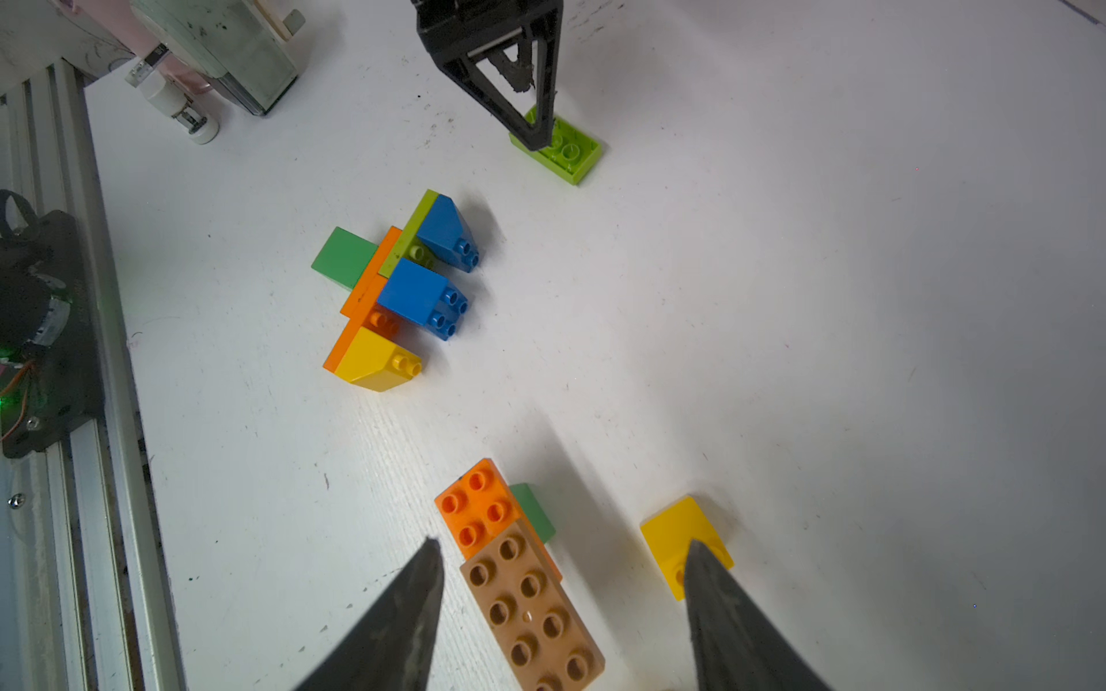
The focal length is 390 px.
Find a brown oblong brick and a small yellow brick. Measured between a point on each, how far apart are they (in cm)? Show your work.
Brown oblong brick: pixel (529, 609), depth ≈ 16.2 cm
Small yellow brick: pixel (675, 529), depth ≈ 19.6 cm
Difference in the image plane ≈ 7.4 cm
Depth difference = 19.6 - 16.2 = 3.4 cm
Total distance = sqrt(difference in the image plane^2 + depth difference^2) = sqrt(7.4^2 + 3.4^2) = 8.1 cm
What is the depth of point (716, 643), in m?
0.076
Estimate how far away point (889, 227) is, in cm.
24.3
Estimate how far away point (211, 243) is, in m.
0.324
